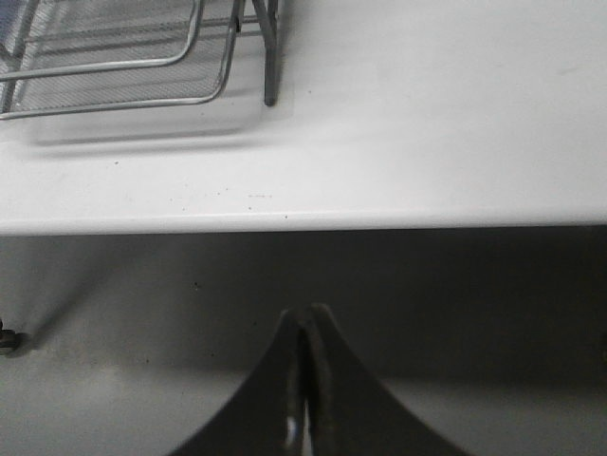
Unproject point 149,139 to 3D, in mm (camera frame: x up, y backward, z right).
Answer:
(72, -433, -140)

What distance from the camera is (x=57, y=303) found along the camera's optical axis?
1.34 meters

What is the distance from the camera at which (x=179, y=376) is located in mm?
1185

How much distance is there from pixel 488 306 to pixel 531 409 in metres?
0.22

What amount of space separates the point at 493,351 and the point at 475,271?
0.604 ft

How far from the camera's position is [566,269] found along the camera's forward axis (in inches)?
41.62

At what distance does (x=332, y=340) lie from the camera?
0.307 feet

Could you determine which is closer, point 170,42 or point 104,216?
point 104,216

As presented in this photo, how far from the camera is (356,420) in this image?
67mm

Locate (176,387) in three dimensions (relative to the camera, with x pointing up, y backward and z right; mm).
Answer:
(-425, -1177, -310)

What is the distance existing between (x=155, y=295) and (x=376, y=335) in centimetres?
60.8

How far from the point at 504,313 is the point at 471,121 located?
0.81 m

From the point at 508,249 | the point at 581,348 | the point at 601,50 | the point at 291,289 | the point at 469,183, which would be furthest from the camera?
the point at 291,289

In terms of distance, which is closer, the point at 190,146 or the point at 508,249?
the point at 190,146

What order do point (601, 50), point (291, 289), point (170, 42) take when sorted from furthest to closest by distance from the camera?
point (291, 289), point (170, 42), point (601, 50)

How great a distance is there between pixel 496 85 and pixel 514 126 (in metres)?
0.04

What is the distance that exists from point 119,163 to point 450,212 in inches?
11.45

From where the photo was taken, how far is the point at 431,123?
379mm

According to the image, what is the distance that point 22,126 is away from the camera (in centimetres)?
47.5

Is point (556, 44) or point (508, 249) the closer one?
point (556, 44)

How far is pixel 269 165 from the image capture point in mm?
394

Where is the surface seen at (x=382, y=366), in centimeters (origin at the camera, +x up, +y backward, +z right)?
(-34.1, -107.3, 18.8)

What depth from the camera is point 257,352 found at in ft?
3.81
